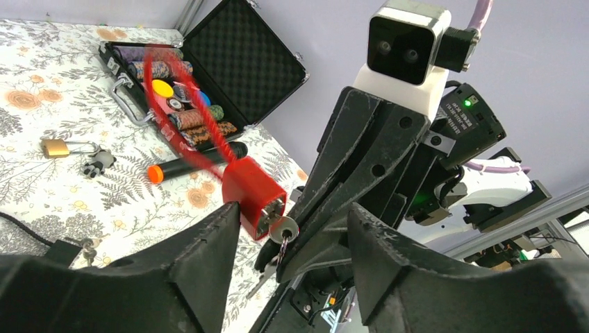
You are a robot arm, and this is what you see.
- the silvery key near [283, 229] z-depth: 5.7 inches.
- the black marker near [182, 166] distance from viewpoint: 22.4 inches.
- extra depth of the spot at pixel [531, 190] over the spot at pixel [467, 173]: 2.8 inches.
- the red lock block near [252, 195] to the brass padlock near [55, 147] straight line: 18.4 inches.
